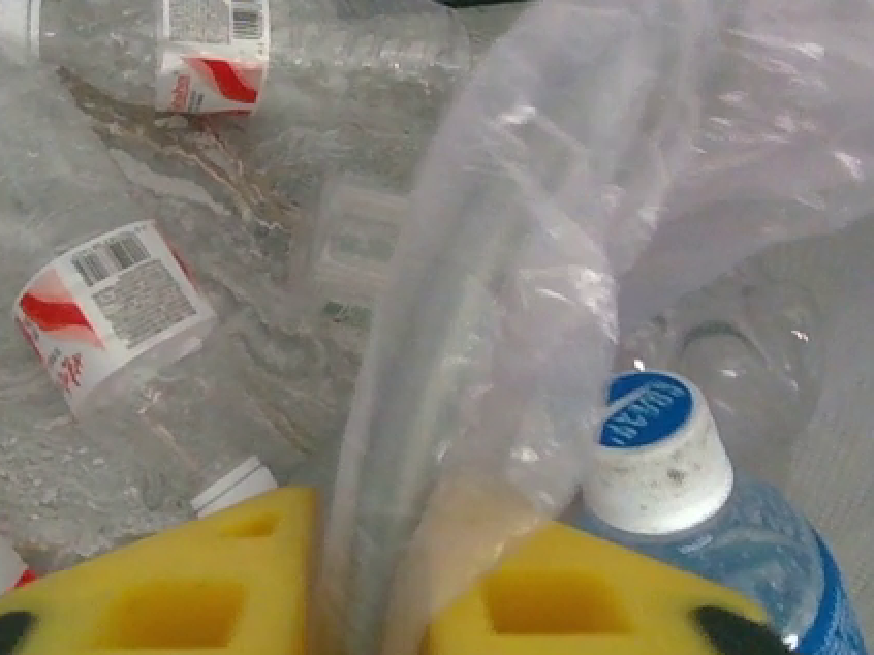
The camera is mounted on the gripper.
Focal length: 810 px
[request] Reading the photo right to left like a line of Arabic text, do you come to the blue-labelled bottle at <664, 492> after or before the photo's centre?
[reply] before
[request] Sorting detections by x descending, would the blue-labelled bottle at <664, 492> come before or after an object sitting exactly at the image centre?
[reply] before
